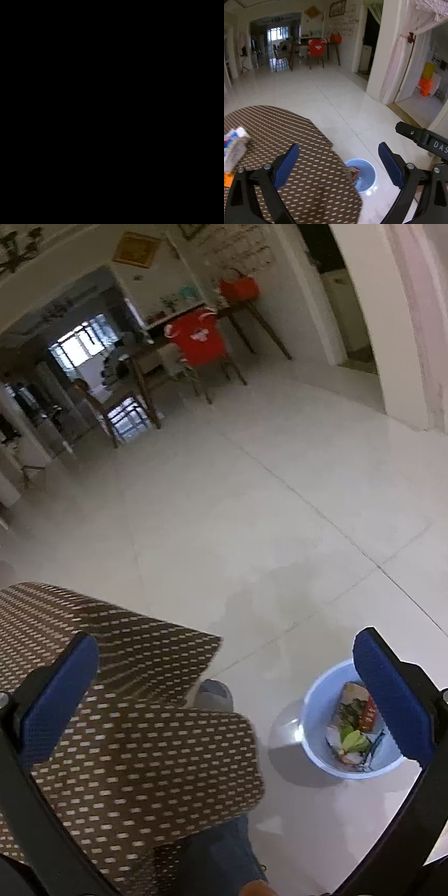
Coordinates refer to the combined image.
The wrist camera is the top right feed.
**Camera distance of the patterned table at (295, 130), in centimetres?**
24.5 cm.

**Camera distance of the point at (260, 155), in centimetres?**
17.6 cm.

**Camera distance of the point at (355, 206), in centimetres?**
12.4 cm.

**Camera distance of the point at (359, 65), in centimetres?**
254.3 cm.

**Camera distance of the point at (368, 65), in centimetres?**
271.5 cm.

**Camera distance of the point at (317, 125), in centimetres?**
114.8 cm.

